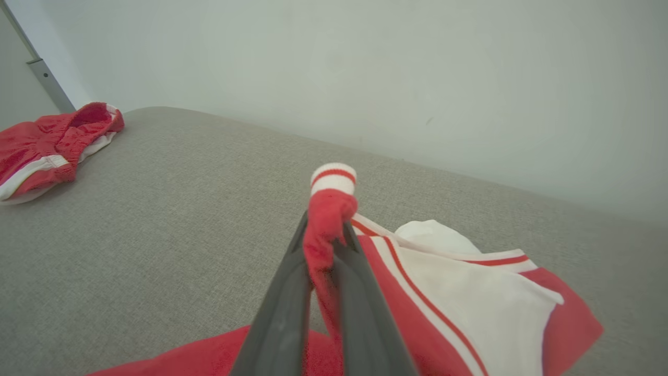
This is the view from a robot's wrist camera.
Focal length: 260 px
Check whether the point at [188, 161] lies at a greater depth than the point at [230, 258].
yes

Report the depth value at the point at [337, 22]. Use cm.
40.1

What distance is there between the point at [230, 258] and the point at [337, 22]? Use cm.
39.7

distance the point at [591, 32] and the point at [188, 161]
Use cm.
52.8

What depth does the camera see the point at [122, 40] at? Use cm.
61.5

